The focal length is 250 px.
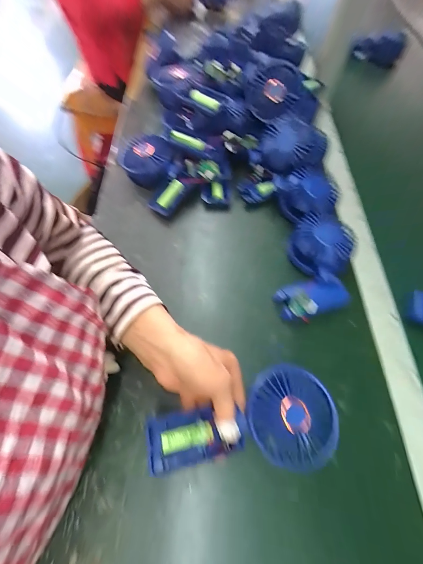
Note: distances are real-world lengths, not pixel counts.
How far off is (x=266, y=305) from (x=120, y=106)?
87.0 cm

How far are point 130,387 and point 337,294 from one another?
0.935 feet

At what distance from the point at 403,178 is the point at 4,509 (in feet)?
3.719

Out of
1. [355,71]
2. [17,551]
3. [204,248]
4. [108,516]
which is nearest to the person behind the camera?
[17,551]

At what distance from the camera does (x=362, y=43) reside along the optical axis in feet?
2.132

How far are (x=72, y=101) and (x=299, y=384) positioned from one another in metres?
1.134

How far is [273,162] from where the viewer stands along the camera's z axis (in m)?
0.408

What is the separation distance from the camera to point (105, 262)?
11.16 inches

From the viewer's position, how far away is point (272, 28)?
19.39 inches

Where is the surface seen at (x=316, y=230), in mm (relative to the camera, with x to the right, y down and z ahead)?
(143, -69, 342)

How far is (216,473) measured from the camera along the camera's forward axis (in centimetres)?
26.5

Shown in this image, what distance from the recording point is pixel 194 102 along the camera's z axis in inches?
15.72

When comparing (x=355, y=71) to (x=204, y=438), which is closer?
(x=204, y=438)

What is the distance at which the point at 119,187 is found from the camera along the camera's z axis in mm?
438

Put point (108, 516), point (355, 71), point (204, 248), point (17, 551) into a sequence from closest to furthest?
point (17, 551) < point (108, 516) < point (204, 248) < point (355, 71)

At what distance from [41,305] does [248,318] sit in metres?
0.247

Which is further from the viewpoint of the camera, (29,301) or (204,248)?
(204,248)

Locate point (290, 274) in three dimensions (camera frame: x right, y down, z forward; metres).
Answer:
(0.114, -0.011, 0.361)

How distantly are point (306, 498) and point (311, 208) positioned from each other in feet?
1.153

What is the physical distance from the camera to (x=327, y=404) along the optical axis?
9.82 inches

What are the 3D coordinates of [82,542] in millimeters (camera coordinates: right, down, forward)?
(-120, 242, 234)

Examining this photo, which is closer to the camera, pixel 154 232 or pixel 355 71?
pixel 154 232

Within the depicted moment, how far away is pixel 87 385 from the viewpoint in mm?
209
